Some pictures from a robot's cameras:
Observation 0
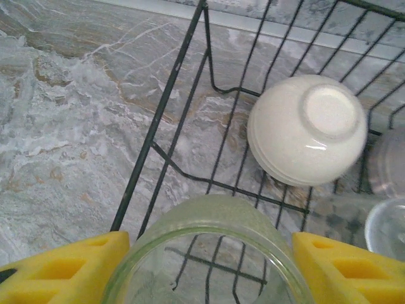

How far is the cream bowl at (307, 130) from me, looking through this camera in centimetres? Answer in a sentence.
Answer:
Measured from the camera, the cream bowl at (307, 130) is 20.5 cm away.
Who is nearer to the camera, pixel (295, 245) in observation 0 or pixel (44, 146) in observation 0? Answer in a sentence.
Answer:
Of pixel (295, 245) in observation 0 and pixel (44, 146) in observation 0, the lower depth value goes to pixel (295, 245) in observation 0.
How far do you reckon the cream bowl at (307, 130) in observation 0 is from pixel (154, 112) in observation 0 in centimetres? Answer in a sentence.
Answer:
Between the cream bowl at (307, 130) in observation 0 and pixel (154, 112) in observation 0, the distance is 17.0 cm.
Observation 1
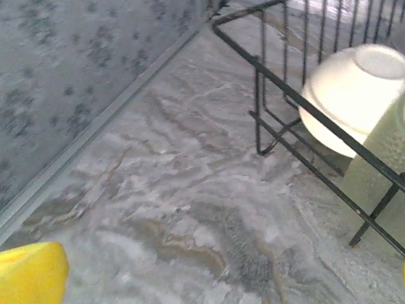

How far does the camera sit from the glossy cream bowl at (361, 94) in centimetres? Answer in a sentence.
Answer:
The range from the camera to the glossy cream bowl at (361, 94) is 25.8 cm.
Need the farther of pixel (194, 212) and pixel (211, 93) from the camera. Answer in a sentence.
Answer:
From the camera's viewpoint, the farther of pixel (194, 212) and pixel (211, 93) is pixel (211, 93).
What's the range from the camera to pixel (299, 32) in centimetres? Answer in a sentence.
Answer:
Relative to the camera, pixel (299, 32) sits at a depth of 44.7 cm.
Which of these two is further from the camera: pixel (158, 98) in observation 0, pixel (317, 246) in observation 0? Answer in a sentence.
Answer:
Comparing how far pixel (158, 98) in observation 0 and pixel (317, 246) in observation 0 are from the camera, the farther is pixel (158, 98) in observation 0.
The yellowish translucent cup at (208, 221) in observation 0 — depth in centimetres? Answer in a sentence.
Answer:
The camera is separated from the yellowish translucent cup at (208, 221) in observation 0 by 6.8 cm.
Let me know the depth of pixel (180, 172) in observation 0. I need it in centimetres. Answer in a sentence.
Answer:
Looking through the camera, pixel (180, 172) in observation 0 is about 27.3 cm away.
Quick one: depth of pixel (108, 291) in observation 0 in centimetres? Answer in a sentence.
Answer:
Seen from the camera, pixel (108, 291) in observation 0 lies at a depth of 7.1 cm.
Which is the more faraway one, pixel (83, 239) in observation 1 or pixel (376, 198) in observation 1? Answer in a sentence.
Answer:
Of pixel (83, 239) in observation 1 and pixel (376, 198) in observation 1, the one sitting further away is pixel (83, 239) in observation 1.
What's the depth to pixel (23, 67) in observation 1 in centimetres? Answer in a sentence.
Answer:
Pixel (23, 67) in observation 1 has a depth from the camera of 29.6 cm.
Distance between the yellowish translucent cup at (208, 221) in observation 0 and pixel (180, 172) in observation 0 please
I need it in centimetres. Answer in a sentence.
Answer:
distance from the yellowish translucent cup at (208, 221) in observation 0 to pixel (180, 172) in observation 0 is roughly 20.7 cm
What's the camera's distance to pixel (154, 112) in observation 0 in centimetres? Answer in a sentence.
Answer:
Pixel (154, 112) in observation 0 appears at a camera distance of 29.1 cm.
